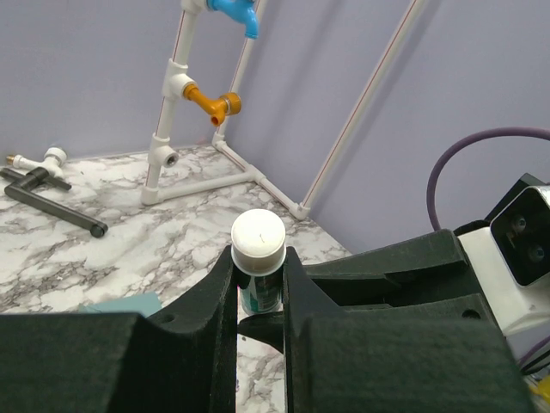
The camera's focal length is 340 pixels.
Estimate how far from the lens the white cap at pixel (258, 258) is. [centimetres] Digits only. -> 10.8
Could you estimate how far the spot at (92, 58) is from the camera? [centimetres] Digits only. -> 67.1
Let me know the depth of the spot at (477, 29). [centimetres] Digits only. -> 67.9
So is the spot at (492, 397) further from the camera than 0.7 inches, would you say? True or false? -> True.
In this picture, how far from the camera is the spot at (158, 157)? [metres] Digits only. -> 0.665
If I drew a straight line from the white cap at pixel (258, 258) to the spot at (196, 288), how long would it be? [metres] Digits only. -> 0.022
